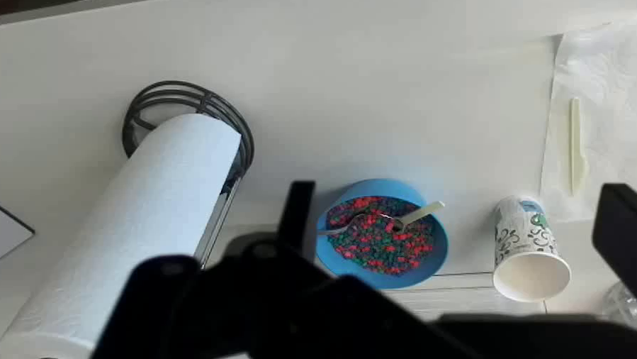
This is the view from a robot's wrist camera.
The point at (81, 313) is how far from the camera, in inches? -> about 16.8 in
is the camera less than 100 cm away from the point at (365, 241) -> yes
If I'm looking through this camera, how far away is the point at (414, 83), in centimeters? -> about 56.2 cm
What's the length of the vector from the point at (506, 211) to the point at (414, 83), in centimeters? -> about 20.6 cm
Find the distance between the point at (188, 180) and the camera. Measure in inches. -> about 21.3 in
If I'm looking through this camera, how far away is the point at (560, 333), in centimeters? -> about 9.1 cm
